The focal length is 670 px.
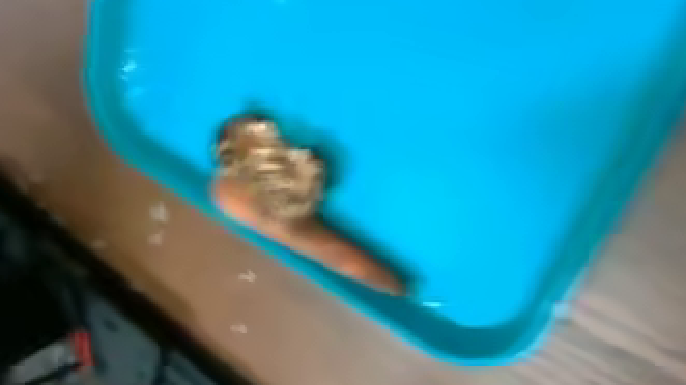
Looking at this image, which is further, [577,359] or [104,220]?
[104,220]

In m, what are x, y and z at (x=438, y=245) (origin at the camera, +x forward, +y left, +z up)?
(0.334, -0.048, -0.026)

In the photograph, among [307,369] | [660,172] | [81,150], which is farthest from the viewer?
[81,150]

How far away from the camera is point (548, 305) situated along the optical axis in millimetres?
300

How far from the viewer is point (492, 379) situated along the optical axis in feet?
1.127

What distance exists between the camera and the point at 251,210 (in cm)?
36.3

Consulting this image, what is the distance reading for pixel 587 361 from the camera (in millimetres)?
311

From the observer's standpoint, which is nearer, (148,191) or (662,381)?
(662,381)

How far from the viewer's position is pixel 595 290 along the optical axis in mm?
298

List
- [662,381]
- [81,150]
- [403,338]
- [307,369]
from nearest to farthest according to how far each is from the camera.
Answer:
1. [662,381]
2. [403,338]
3. [307,369]
4. [81,150]

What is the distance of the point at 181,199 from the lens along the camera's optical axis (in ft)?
1.406

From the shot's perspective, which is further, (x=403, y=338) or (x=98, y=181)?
(x=98, y=181)

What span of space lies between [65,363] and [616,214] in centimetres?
42.0

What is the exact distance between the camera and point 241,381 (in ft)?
1.486

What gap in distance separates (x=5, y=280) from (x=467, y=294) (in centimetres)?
31.4

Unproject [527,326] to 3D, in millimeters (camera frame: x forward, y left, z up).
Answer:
(309, -87, -63)

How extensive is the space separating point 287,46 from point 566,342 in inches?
7.94

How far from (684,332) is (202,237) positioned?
280mm

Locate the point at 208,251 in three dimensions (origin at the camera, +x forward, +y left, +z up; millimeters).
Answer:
(429, 84, -37)

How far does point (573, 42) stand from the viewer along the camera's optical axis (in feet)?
0.885

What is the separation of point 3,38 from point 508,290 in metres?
0.380

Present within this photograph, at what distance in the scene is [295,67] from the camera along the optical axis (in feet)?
1.142

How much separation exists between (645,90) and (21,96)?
1.346 feet
